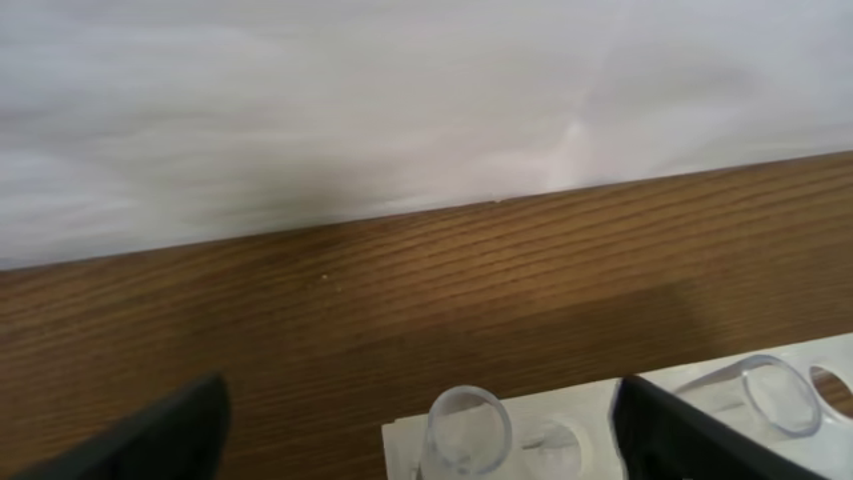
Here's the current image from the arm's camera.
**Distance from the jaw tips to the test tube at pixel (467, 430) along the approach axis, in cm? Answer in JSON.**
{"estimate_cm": 7.1}

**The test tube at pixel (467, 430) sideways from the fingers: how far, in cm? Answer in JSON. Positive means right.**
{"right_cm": 2.1}

